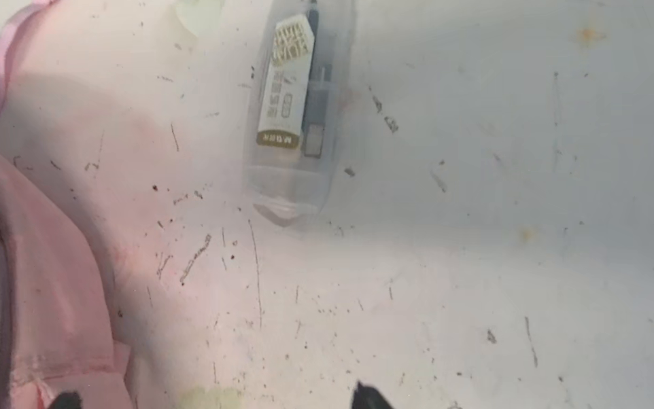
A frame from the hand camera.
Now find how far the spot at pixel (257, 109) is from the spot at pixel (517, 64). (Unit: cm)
13.4 cm

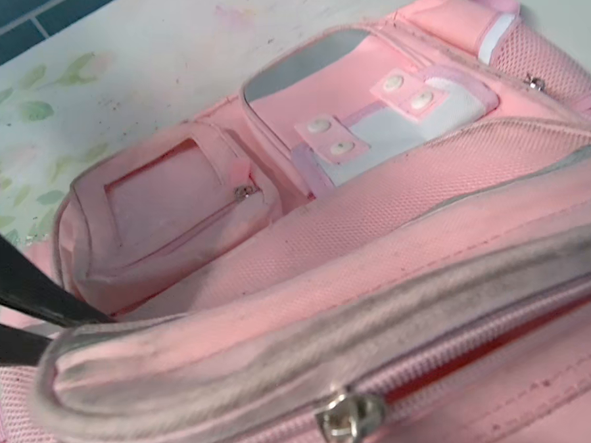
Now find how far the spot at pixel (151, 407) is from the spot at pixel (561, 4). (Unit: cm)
46.1 cm

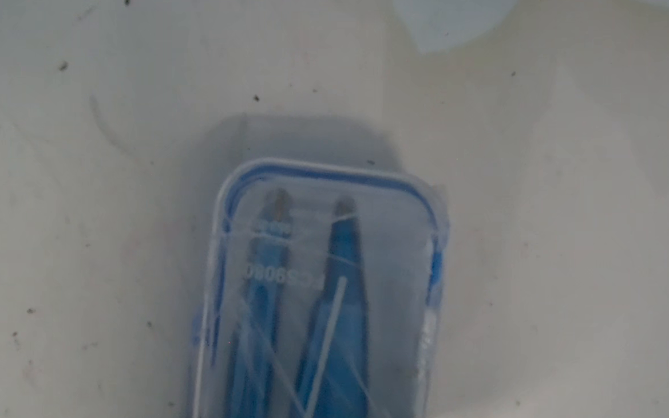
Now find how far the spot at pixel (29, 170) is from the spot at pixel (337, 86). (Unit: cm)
8.0 cm

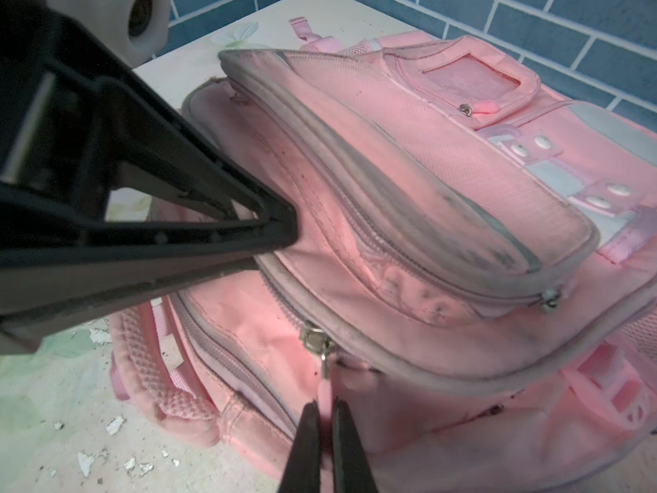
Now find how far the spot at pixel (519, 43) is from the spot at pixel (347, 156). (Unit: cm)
43.6 cm

